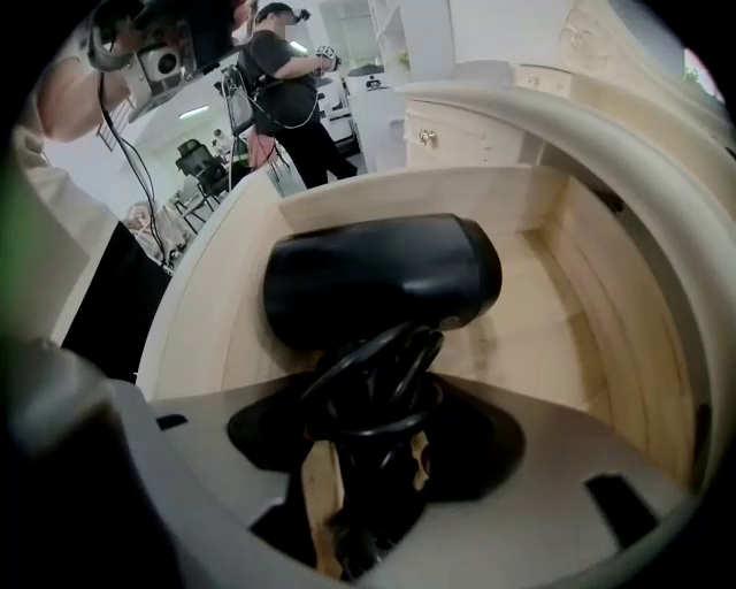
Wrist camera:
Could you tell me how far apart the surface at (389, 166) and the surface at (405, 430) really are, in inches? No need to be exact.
47 inches

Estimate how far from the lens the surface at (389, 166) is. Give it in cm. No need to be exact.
93 centimeters

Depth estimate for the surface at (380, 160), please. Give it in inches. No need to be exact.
36 inches

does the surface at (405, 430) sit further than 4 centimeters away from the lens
yes

